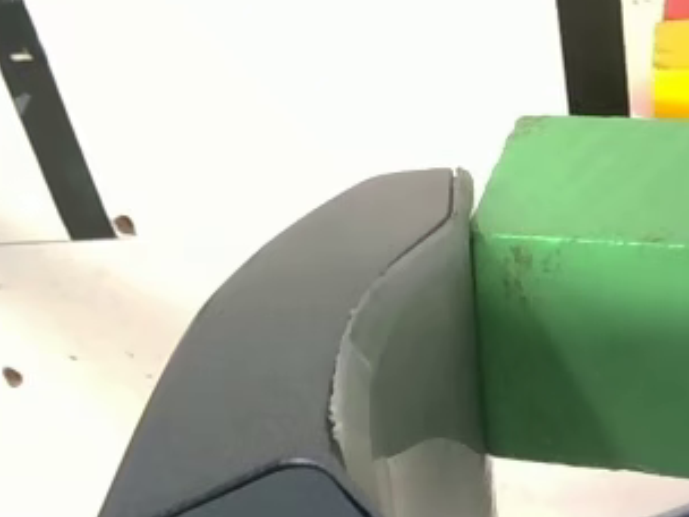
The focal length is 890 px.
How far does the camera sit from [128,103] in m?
0.308

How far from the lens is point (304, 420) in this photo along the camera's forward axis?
8.0 cm

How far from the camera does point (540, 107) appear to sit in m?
0.260

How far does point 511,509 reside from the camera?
1.117ft

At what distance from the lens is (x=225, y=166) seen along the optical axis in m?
0.307

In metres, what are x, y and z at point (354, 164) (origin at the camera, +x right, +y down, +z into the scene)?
(0.004, -0.031, 0.291)

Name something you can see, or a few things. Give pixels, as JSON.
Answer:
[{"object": "cube", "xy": [624, 298]}]

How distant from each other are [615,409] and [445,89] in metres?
0.170

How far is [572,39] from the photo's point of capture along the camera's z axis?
0.247 m

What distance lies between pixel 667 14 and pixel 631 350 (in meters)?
0.123

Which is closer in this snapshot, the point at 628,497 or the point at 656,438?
the point at 656,438

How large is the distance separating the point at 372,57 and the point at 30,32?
118 mm

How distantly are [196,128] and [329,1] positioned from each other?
67mm

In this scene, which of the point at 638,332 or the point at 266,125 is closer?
the point at 638,332

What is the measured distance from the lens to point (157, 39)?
29.3cm

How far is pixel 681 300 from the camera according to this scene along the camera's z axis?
104mm

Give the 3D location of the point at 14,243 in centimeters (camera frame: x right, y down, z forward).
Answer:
(-12.4, -0.6, 35.7)

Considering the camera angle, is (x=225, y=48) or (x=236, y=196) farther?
(x=236, y=196)
